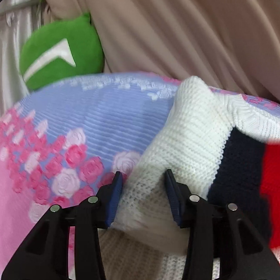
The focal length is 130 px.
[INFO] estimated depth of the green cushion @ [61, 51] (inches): 11
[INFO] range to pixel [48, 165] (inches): 6
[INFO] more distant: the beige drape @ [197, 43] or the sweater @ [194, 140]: beige drape
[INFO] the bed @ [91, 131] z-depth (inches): 6
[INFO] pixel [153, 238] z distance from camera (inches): 3
